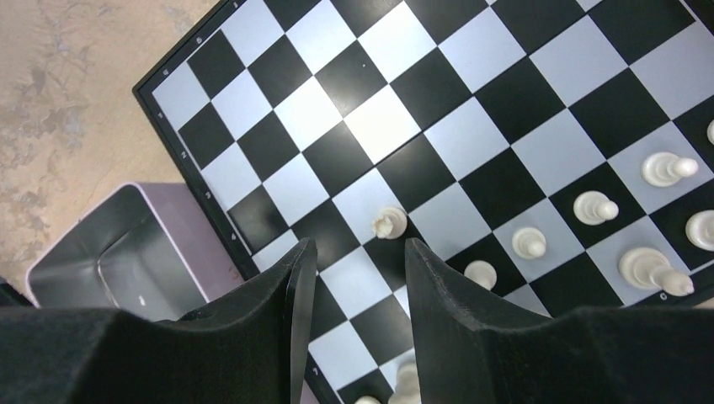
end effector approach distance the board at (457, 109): 0.077 meters.
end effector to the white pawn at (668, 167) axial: 0.028 meters.
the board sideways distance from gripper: Right 0.050 meters.
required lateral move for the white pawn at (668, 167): Right.
